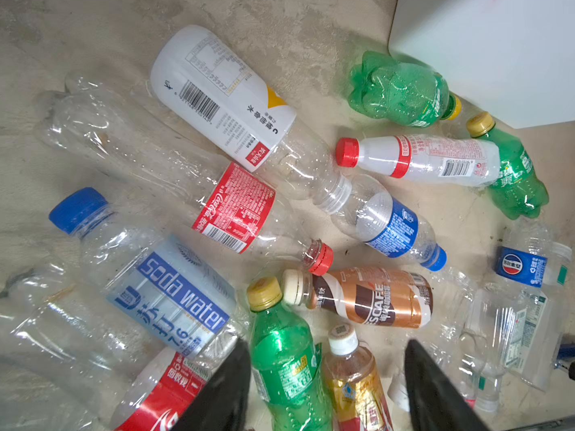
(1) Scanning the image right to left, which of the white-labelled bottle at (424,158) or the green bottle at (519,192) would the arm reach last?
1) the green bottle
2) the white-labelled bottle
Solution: 2
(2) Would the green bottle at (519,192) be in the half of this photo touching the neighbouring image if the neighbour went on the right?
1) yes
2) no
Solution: 1
